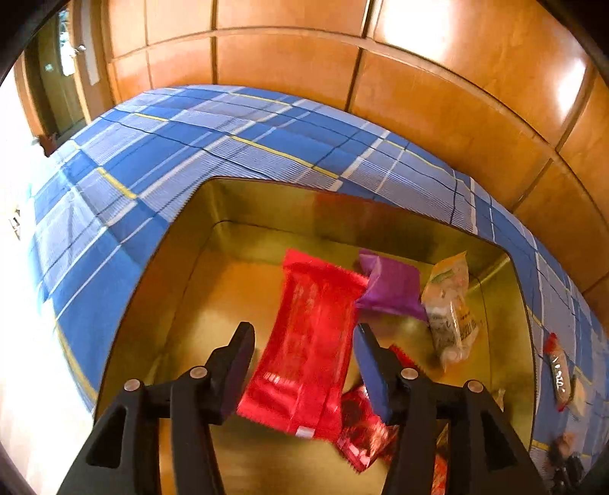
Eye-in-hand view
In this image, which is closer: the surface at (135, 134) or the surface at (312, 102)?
The surface at (135, 134)
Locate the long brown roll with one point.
Can't see any long brown roll
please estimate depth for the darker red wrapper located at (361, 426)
11.5 cm
